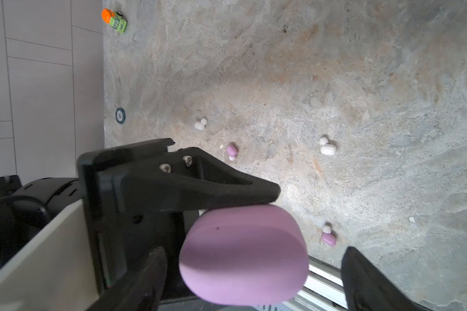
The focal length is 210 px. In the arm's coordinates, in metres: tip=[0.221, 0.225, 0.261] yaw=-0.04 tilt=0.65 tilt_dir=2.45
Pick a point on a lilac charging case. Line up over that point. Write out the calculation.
Lilac charging case: at (244, 260)
Spot straight below the gripper: (246, 260)
Error right in the image ~ 0.000 m
Error up in the image ~ 0.001 m
Image right, in the arm's axes = (cos(yaw), sin(yaw)) = (cos(-0.04), sin(-0.04)) = (0.999, -0.040)
Image up, in the arm's axes = (-sin(yaw), cos(yaw)) = (0.040, 0.999)
Move = error right * image right + error up * image up = 0.000 * (0.999, -0.040) + 0.001 * (0.040, 0.999) = (0.000, 0.001) m
New position = tip + move = (0.221, 0.225) + (0.000, 0.001) = (0.221, 0.226) m
Length of the move = sqrt(0.000**2 + 0.001**2) = 0.001 m
Lined up before the move (within 0.02 m)? 0.001 < 0.02, so yes
